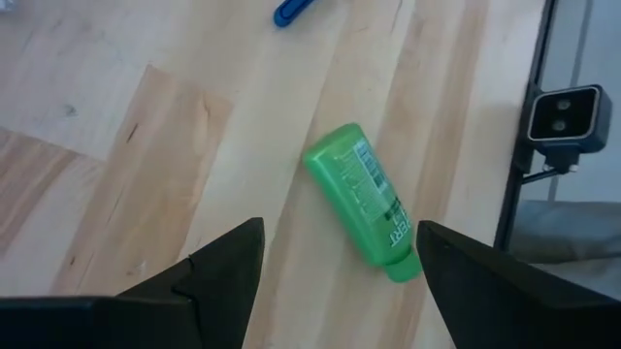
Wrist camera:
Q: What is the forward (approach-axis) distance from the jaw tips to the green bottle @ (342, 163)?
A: 2.5 in
